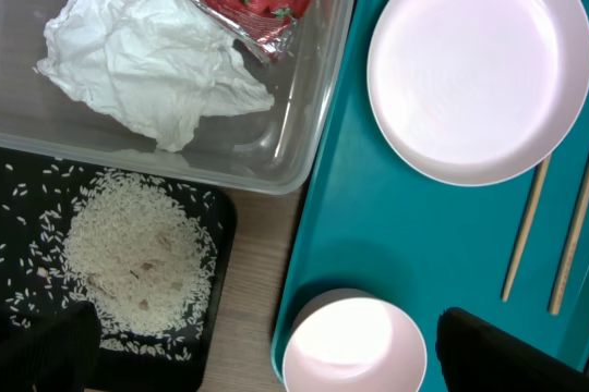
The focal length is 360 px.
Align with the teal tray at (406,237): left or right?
I'm going with right.
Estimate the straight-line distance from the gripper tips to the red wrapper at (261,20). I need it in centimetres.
22.9cm, roughly.
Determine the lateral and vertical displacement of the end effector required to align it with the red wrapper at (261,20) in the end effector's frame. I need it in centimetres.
Shift 0.7cm left and 7.5cm up.
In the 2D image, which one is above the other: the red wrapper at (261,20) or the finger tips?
The red wrapper at (261,20) appears above the finger tips in the 2D image.
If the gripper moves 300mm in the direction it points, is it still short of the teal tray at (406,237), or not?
No.
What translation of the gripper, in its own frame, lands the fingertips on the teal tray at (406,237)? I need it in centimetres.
Move 12.4cm right, 10.4cm down and 20.4cm forward.
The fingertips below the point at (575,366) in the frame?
No.
